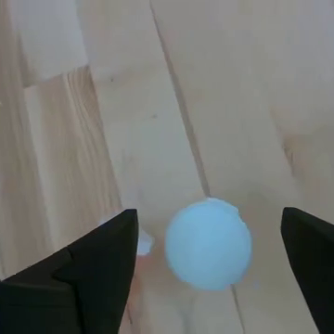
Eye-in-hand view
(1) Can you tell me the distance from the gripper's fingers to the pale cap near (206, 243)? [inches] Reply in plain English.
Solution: Estimated at 1.0 inches.
